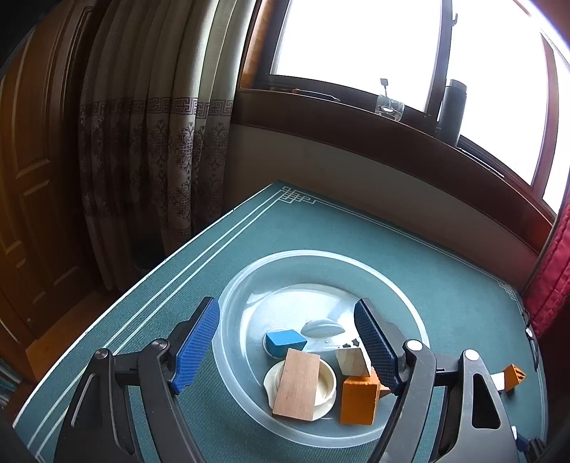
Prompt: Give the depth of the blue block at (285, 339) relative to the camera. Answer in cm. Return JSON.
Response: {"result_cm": 18}

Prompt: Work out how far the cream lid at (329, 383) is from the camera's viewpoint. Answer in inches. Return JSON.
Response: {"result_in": 6}

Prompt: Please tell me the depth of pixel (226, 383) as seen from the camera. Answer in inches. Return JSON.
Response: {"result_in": 5}

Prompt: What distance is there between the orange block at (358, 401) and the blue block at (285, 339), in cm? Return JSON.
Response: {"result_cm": 8}

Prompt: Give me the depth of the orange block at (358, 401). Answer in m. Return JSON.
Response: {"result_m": 0.13}

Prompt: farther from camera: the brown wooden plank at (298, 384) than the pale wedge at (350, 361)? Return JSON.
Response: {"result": false}

